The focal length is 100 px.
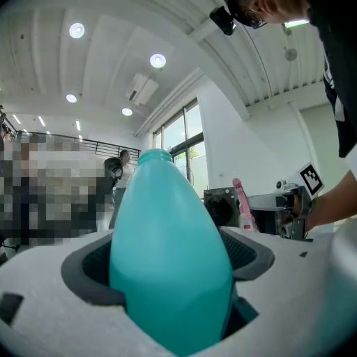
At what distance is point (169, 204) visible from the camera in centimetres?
7.1

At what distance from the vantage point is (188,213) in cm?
7.1

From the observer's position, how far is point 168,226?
62mm

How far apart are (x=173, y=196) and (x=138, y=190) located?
0.094ft

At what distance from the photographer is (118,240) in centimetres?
6.1

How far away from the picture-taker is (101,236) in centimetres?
6.6

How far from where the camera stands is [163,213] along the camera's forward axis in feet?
0.218

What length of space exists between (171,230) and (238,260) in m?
0.061

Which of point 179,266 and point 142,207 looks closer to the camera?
point 179,266

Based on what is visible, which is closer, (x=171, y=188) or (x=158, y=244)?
(x=158, y=244)

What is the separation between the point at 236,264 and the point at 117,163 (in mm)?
1010

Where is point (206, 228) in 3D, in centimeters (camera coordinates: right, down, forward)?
(1.9, 3.5, 6.9)

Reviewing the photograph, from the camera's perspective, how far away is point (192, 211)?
0.073 metres

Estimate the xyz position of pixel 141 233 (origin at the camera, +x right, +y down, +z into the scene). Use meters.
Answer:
(-0.023, 0.034, 0.059)

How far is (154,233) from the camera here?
0.059m

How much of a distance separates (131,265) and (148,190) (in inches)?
2.07

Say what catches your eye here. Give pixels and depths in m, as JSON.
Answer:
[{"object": "teal spray bottle", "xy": [168, 265], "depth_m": 0.049}]
